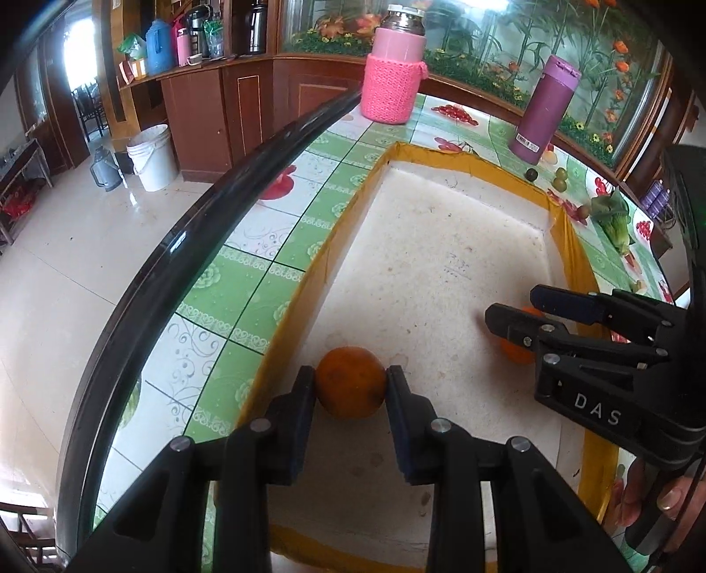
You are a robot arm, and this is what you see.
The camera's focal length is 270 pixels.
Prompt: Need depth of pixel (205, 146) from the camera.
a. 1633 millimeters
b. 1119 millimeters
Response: b.

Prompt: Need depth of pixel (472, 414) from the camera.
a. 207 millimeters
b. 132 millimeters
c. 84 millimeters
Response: b.

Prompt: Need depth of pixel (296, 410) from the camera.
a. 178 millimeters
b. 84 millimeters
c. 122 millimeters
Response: b.

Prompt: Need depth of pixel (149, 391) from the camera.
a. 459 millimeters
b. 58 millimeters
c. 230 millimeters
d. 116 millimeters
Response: d.

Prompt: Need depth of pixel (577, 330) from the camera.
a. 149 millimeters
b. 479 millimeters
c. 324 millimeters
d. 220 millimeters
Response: a.

